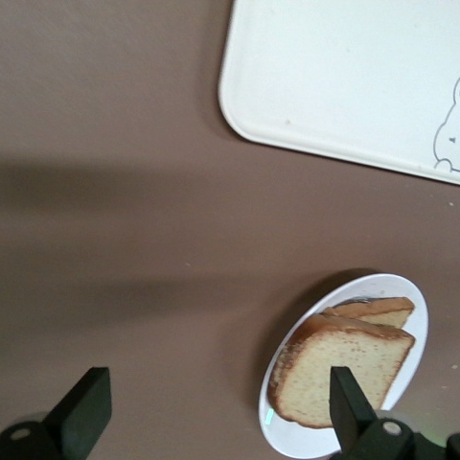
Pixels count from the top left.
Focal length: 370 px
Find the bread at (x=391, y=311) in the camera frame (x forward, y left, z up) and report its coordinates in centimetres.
(37.4, -14.9, -7.9)
